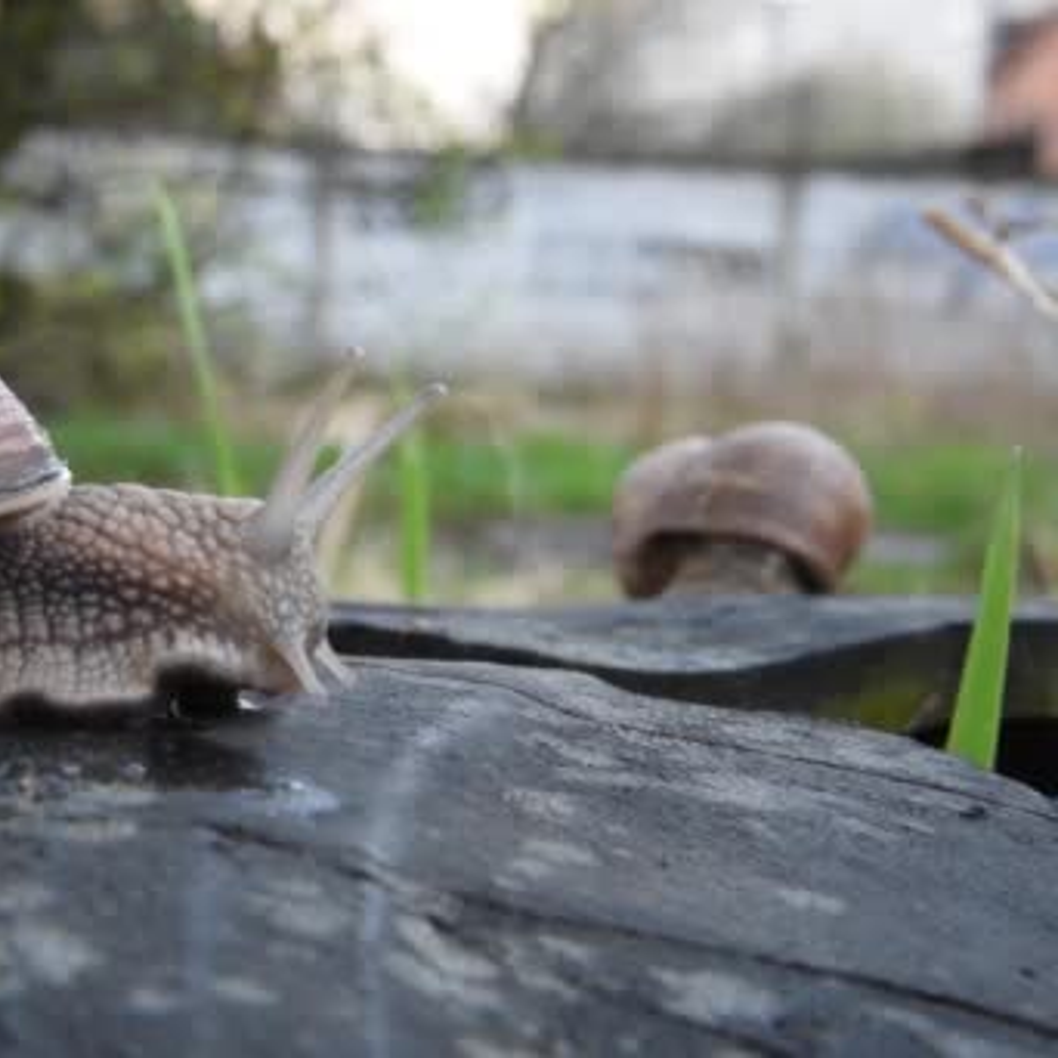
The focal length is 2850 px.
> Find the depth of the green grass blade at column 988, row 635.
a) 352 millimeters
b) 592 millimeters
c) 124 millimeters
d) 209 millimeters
d) 209 millimeters
